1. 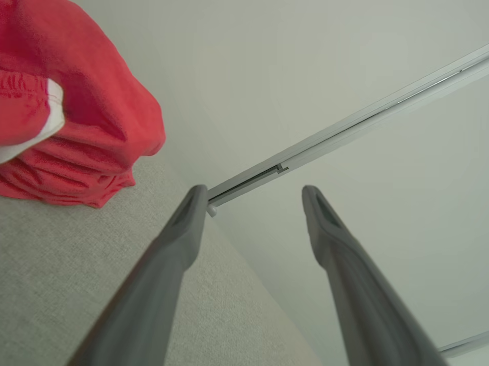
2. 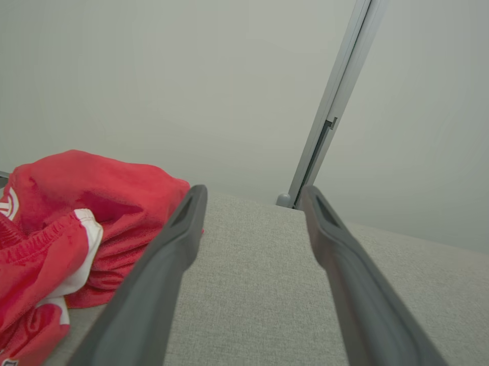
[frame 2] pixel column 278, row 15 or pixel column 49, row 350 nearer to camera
pixel column 49, row 350

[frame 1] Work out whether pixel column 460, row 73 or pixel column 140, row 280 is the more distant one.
pixel column 460, row 73

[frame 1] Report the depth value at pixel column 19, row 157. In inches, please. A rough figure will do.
7 inches

